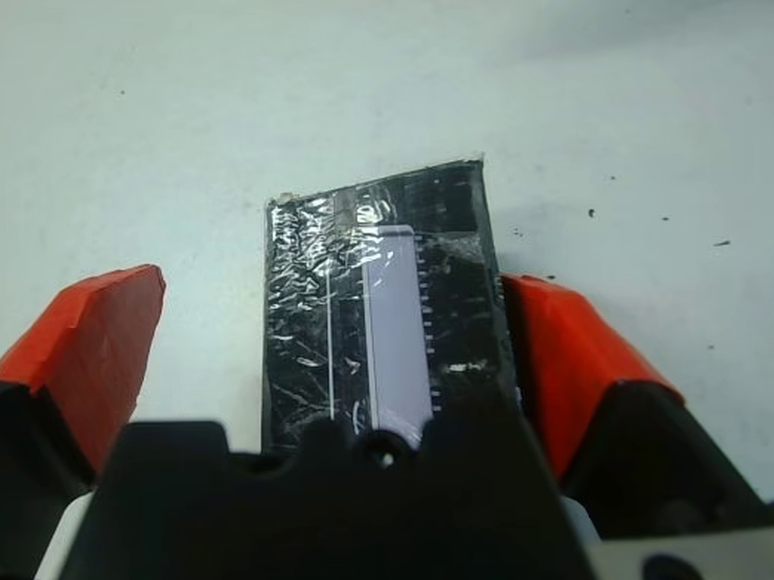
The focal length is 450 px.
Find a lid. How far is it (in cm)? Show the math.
Position in the image: (381, 306)
Edges: (266, 329), (501, 295)
Span in the image = sqrt((501 - 266)**2 + (329 - 295)**2) = 237 px
Actual span ~ 5.6 cm
Distance from the camera = focal length * actual span / span in the image = 450 * 5.6 / 237 = 10.6 cm
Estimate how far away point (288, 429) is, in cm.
10.5
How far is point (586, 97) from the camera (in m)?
0.141
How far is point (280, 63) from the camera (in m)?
0.186
